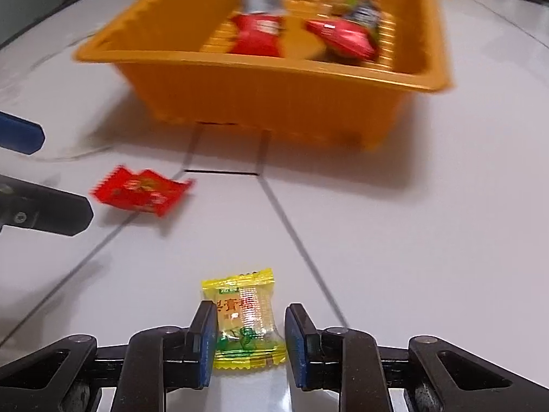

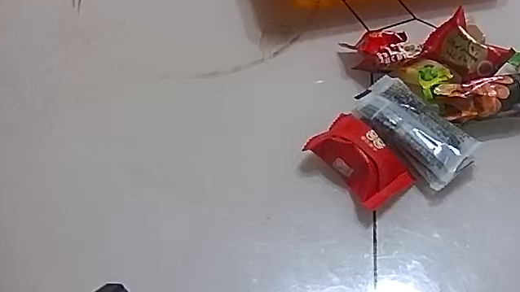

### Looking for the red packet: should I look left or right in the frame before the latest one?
Left

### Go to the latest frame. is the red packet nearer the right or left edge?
Right

